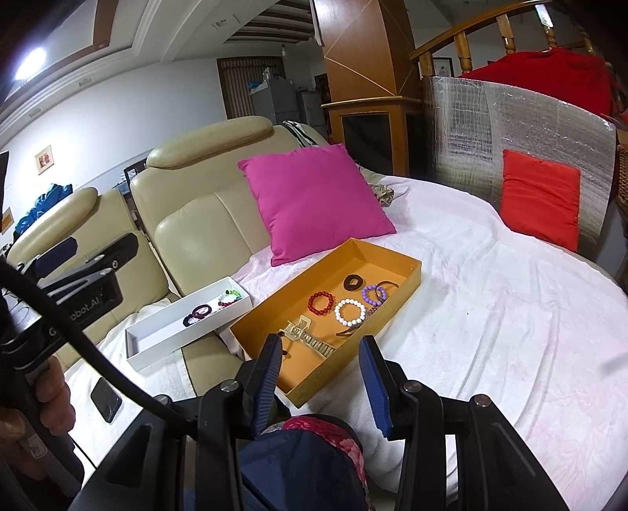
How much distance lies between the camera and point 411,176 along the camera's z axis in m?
1.062

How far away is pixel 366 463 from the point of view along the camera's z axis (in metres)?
0.297

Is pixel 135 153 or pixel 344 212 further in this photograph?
pixel 135 153

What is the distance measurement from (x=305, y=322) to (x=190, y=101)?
4.493 meters

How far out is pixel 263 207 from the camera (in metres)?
0.668

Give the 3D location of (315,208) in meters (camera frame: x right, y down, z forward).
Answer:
(-0.005, -0.189, 0.653)

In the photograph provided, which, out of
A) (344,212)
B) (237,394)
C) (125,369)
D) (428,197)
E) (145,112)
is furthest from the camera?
(145,112)

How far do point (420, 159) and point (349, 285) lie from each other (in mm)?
942

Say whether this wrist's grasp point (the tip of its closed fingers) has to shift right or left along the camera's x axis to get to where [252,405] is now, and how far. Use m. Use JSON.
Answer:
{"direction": "left", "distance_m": 0.025}

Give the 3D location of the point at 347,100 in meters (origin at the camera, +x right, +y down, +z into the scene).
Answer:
(0.149, -0.852, 0.936)

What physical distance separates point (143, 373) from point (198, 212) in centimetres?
48.4

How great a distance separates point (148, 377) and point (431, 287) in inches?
25.68

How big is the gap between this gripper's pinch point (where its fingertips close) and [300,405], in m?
0.282

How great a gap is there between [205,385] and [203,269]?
0.363 meters

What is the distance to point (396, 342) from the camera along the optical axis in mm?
403

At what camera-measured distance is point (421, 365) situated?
14.12 inches

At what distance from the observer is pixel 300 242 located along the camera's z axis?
2.162 feet

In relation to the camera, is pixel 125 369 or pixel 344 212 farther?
pixel 344 212

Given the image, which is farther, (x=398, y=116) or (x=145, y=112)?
(x=145, y=112)

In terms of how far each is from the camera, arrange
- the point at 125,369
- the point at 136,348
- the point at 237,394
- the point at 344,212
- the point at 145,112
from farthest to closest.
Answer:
the point at 145,112, the point at 344,212, the point at 136,348, the point at 125,369, the point at 237,394

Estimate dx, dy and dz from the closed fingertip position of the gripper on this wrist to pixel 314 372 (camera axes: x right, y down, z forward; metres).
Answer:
(-0.005, 0.106, 0.212)

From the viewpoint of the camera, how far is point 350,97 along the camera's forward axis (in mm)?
944

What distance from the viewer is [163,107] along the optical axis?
102.96 inches

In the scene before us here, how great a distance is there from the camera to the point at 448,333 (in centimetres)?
39.4

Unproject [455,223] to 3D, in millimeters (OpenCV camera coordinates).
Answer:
(453, -174, 685)

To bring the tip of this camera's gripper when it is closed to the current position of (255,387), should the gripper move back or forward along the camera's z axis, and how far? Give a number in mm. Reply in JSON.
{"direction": "back", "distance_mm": 44}

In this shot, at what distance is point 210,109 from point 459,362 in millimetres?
4743
